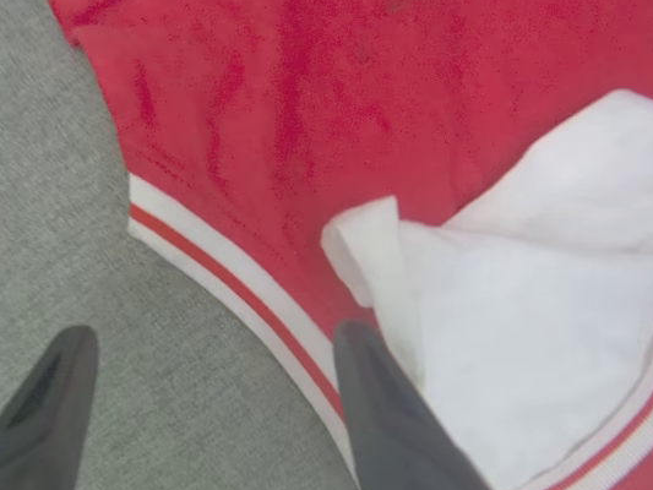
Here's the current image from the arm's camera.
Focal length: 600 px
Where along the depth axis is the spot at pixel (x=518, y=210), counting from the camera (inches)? Looking through the camera, the spot at pixel (x=518, y=210) is about 7.0 inches away.
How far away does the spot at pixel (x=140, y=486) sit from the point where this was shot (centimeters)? In this image, the depth of the spot at pixel (x=140, y=486) is roughly 16.4 centimeters.
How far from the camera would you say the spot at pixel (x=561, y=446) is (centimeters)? From where the picture was taken, the spot at pixel (x=561, y=446) is about 17.6 centimeters away.
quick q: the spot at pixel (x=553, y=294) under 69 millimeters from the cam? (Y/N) N
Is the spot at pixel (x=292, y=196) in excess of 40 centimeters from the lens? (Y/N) N
